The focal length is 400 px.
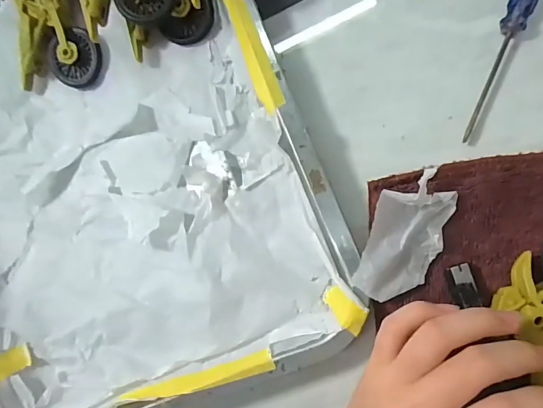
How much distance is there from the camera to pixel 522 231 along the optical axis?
0.220 meters

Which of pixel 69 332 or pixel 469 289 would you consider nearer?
pixel 469 289

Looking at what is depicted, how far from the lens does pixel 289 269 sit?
0.250 metres

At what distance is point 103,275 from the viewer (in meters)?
0.282

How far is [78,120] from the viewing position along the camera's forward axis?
30.7 centimetres

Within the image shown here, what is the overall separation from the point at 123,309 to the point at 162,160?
0.338 feet

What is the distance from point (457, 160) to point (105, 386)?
0.865 feet

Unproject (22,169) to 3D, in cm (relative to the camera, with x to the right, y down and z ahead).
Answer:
(-17.5, -2.2, 30.5)

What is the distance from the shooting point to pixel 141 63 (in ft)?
0.960

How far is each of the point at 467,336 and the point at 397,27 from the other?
195mm

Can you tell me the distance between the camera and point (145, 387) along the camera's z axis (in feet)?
0.830

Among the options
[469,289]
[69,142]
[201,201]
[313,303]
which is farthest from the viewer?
[69,142]

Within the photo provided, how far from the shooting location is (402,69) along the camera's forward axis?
0.855 feet

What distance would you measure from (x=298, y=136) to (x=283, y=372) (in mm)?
139

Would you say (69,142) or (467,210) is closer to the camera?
(467,210)

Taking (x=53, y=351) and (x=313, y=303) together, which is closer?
(x=313, y=303)

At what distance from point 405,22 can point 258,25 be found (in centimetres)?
9.2

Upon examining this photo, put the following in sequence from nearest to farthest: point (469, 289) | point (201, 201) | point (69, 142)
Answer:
point (469, 289), point (201, 201), point (69, 142)

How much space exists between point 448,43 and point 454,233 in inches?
4.70

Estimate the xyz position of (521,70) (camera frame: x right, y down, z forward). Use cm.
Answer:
(15.0, -7.8, 24.3)

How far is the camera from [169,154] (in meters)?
0.281

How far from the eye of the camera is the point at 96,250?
0.944 feet

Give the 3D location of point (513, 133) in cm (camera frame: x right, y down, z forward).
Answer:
(14.4, -4.1, 23.7)
